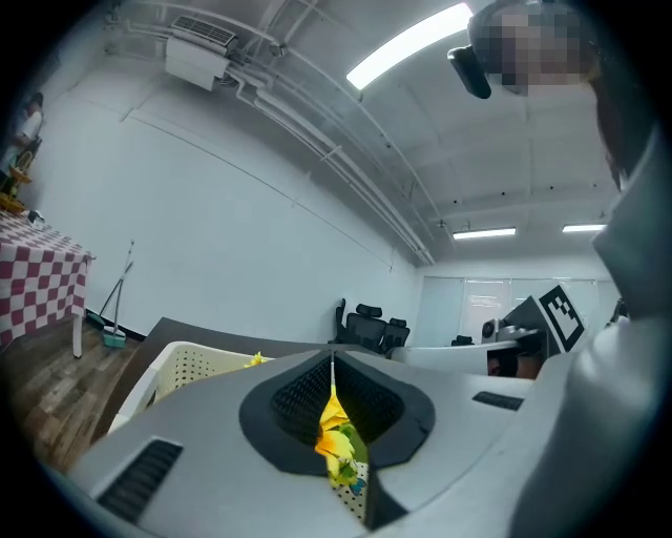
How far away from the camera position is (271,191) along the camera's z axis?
1714 mm

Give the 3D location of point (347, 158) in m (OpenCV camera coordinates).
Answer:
(0.130, -1.363, 1.707)

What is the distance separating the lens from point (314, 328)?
2.107m

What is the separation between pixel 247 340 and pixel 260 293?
3.871ft

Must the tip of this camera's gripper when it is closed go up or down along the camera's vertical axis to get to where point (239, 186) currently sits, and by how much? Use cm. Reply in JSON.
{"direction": "up", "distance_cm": 96.9}

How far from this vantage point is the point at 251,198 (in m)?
1.570

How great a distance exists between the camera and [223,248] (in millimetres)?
1409

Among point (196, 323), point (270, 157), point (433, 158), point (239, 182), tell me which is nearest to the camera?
point (196, 323)

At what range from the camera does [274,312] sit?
5.770 feet

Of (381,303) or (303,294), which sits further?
(381,303)

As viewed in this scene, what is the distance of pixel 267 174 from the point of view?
1.662 m

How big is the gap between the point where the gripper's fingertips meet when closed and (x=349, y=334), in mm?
1933

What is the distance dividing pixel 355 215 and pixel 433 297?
2799mm

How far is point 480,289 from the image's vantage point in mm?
2834

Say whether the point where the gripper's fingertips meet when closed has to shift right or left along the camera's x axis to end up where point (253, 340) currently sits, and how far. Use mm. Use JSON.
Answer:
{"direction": "left", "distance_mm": 365}

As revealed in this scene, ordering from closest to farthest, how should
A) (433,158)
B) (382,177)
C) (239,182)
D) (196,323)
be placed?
(196,323), (239,182), (433,158), (382,177)

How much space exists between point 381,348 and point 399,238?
2483mm

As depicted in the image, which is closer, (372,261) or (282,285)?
(282,285)

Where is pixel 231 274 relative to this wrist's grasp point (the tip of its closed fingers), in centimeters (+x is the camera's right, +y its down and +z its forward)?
(-109.3, 0.3, 135.8)

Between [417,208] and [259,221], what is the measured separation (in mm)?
3395

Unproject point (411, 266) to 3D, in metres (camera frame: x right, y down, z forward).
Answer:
(1.966, -0.078, 3.947)

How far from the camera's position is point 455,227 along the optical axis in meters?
3.327

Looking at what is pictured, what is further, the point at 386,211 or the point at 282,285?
the point at 386,211

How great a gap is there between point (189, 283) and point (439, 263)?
189.09 inches

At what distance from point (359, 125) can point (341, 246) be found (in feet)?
6.500

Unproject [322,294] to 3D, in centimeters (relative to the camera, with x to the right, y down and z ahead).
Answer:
(-19.0, 35.7, 219.6)

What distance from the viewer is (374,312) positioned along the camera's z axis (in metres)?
1.966
